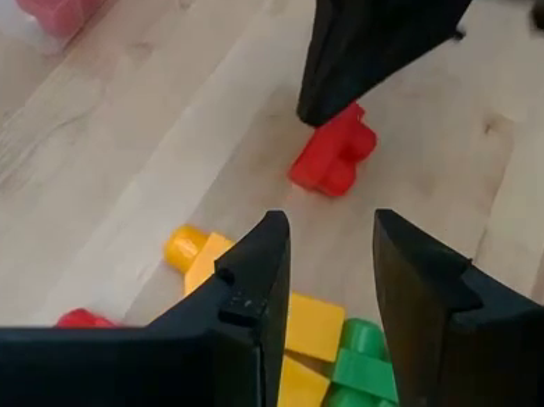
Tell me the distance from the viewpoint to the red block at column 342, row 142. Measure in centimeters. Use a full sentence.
From the lens, the red block at column 342, row 142 is about 31.3cm away.
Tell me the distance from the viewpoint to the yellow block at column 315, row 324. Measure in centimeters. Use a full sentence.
From the lens, the yellow block at column 315, row 324 is about 26.2cm away.
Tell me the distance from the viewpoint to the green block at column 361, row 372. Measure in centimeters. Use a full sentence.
From the lens, the green block at column 361, row 372 is about 25.7cm away.
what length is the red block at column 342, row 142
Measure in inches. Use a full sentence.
The actual length of the red block at column 342, row 142 is close to 2.7in.
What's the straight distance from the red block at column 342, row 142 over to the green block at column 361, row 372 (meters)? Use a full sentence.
A straight line from the red block at column 342, row 142 to the green block at column 361, row 372 would be 0.146m long.
